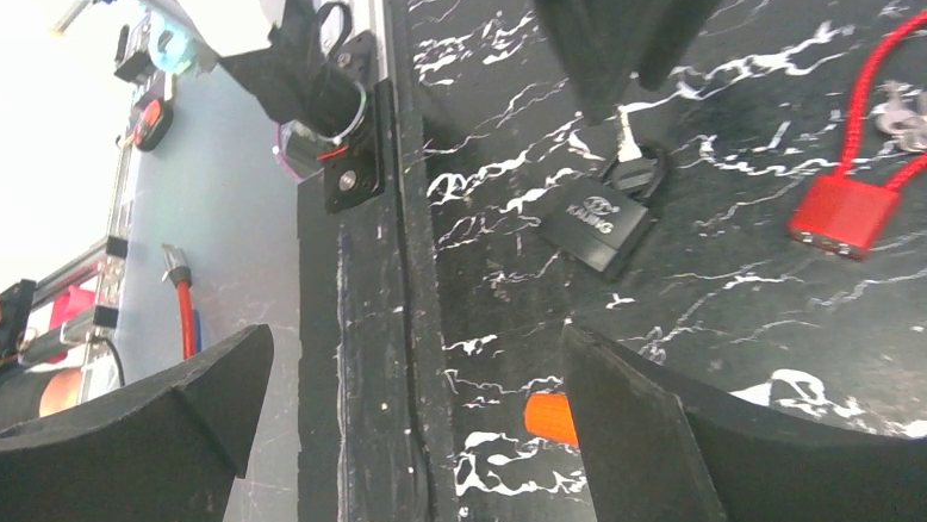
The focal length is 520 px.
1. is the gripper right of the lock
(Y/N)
N.
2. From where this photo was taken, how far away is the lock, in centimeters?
It's roughly 31.0 centimeters from the lens.
